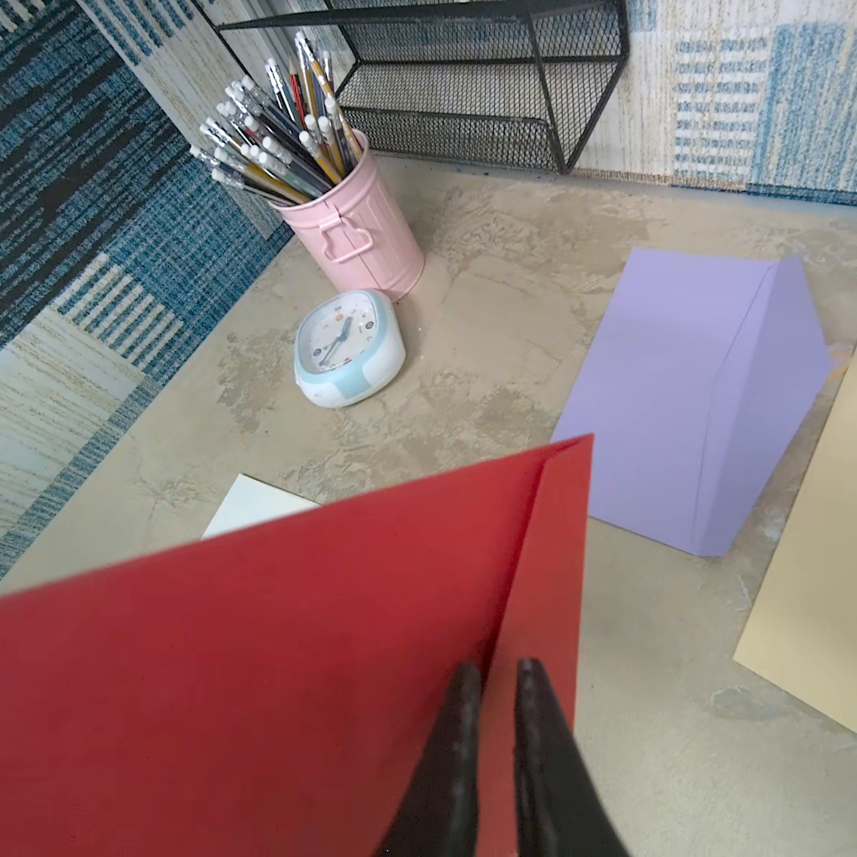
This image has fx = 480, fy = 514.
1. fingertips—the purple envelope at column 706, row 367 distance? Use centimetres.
29.8 centimetres
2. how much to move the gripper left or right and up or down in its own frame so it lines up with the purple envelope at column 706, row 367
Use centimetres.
right 14.6 centimetres and down 3.0 centimetres
